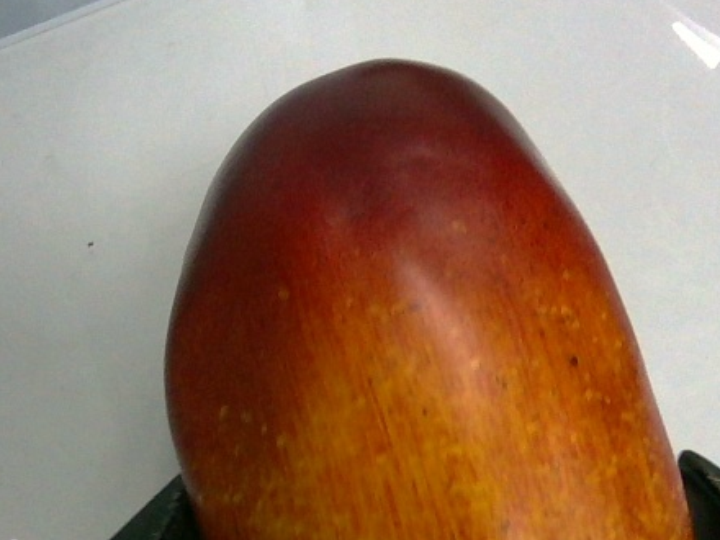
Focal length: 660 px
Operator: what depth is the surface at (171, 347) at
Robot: The distance from the camera to the surface at (171, 347) is 3.2 inches.
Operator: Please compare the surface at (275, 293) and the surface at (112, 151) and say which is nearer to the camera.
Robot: Of the surface at (275, 293) and the surface at (112, 151), the camera is closer to the surface at (275, 293).
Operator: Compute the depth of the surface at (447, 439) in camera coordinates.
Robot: The distance from the camera to the surface at (447, 439) comes out to 2.5 inches.
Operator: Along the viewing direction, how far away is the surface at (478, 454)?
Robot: The range from the camera to the surface at (478, 454) is 2.5 inches.
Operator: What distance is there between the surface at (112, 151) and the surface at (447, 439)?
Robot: The surface at (447, 439) lies at a distance from the surface at (112, 151) of about 5.2 inches.
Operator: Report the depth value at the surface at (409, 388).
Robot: The depth of the surface at (409, 388) is 2.6 inches.
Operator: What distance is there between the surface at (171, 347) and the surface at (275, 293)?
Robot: The vector from the surface at (171, 347) to the surface at (275, 293) has a length of 0.7 inches.
